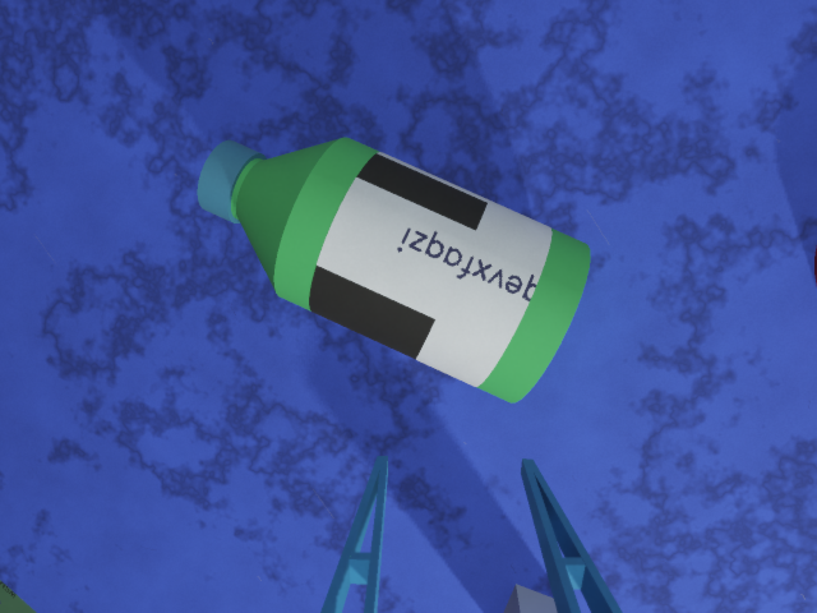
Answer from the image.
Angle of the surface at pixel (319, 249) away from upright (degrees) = 81
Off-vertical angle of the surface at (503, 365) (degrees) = 61
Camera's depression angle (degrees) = 80
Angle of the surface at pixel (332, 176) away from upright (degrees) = 57
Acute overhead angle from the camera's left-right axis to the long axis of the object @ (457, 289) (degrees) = 24
